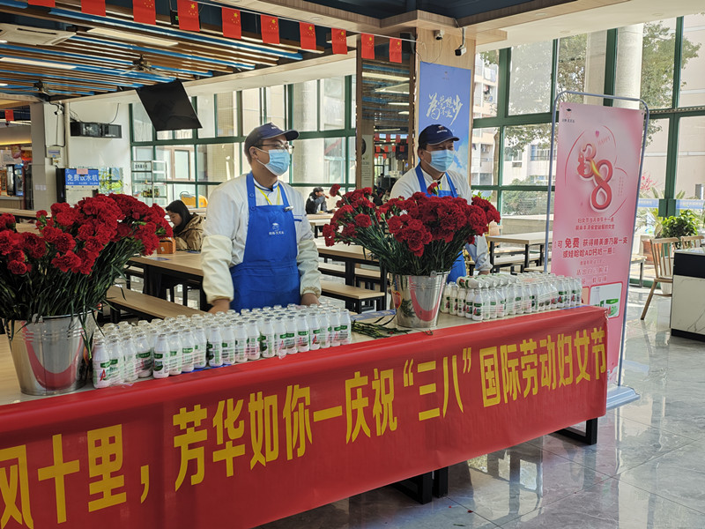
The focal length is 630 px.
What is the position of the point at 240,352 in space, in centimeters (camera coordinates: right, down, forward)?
(-43, 34, 241)

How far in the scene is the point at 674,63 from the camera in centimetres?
907

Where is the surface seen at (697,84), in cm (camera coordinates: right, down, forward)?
(491, -257, 892)

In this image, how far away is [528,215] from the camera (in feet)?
34.6

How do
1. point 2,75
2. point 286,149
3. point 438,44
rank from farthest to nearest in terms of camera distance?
point 2,75 > point 438,44 > point 286,149

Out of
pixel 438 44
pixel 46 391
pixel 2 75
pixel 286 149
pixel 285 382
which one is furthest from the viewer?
pixel 2 75

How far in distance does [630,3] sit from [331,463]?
5768mm

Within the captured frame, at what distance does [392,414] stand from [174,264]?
335cm

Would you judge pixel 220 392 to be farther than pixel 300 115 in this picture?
No

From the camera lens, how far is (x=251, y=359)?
8.05ft

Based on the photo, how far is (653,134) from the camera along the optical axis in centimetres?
946

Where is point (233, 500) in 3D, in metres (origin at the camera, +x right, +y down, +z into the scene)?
(-0.45, 0.89, 2.35)

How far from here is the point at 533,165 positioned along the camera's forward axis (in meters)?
10.5

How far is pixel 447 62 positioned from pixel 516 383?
5.07 metres

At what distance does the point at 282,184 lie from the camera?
3.44 m

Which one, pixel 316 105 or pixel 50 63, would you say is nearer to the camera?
pixel 50 63

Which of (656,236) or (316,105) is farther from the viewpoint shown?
(316,105)

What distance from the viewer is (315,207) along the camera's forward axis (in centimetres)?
1218

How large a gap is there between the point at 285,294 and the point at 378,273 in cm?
348

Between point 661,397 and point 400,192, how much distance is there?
2625mm

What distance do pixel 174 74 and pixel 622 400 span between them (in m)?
9.01

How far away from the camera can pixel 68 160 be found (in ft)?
52.7

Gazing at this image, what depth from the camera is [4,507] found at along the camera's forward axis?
191 cm
